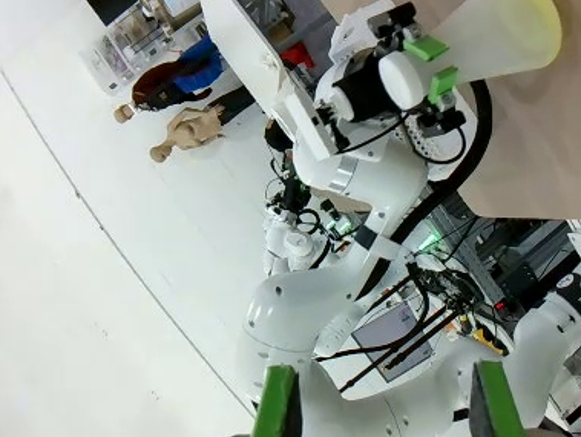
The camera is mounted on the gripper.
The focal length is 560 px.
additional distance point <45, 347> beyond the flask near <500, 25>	4.36 metres
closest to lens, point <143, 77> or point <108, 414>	Point <143, 77>
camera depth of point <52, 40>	4.83 metres
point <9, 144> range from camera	4.79 metres
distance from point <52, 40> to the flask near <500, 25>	5.24 metres
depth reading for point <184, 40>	4.86 metres
